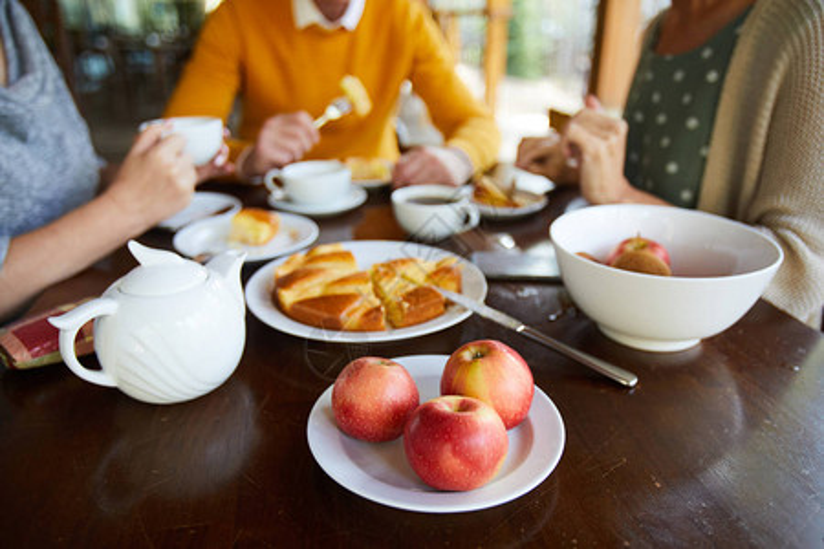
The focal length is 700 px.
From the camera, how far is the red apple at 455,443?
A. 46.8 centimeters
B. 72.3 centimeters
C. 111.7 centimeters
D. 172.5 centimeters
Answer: A.
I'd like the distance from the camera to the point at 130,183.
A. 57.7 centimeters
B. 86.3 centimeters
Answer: B.
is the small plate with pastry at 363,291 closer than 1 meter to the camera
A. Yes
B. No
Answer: A.
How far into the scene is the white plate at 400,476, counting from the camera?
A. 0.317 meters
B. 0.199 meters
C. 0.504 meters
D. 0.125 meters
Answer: C.
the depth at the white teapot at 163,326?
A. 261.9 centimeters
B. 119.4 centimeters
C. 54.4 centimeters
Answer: C.
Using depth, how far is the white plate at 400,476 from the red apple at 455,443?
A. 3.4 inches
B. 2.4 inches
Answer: B.
